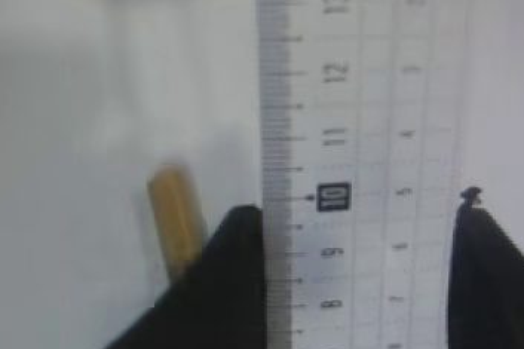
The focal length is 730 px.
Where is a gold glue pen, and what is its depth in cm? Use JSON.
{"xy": [175, 216], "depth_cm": 26.3}
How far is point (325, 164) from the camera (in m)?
0.110
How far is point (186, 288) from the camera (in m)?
0.091
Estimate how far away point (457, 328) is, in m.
0.105
